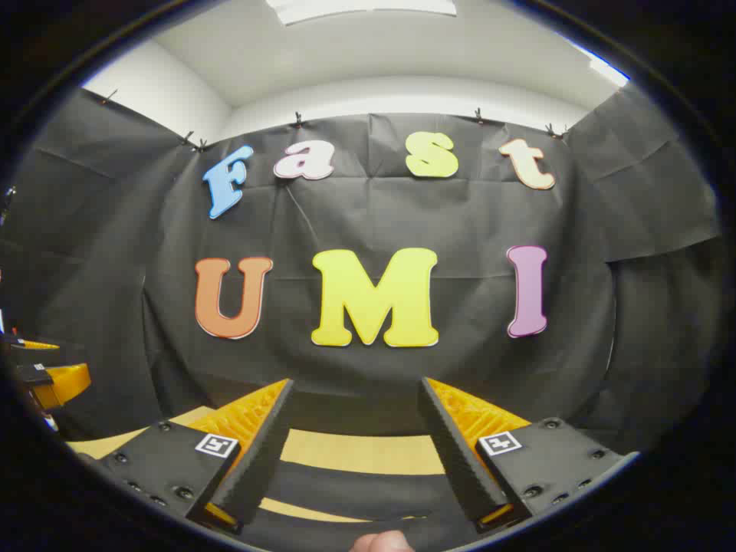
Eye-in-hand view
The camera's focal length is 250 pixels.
(1) Does the camera see the table at (354, 453) at a greater distance than pixel (452, 370)? Reply YES or NO.
Solution: NO
(2) is pixel (203, 195) behind pixel (294, 449) depth-wise
Reply YES or NO.
Solution: YES
(3) How far apart are pixel (250, 238) and the table at (354, 453) in real space, point to point? No need to be exact.
Solution: 94 cm
(4) Give me the range from the camera to pixel (250, 238). No need to be exact.
Solution: 88 cm
